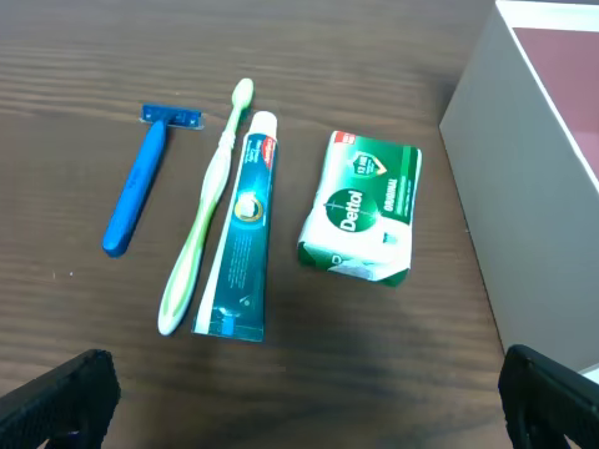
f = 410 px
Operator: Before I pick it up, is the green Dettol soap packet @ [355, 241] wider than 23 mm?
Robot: Yes
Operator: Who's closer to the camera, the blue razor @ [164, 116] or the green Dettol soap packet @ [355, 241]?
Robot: The green Dettol soap packet is nearer.
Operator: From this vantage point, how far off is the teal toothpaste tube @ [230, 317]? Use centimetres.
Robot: I'd say 19.7 cm.
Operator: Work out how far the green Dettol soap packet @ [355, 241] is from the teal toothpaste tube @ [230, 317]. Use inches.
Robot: I get 2.8 in.
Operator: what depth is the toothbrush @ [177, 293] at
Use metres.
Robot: Depth: 0.202 m.
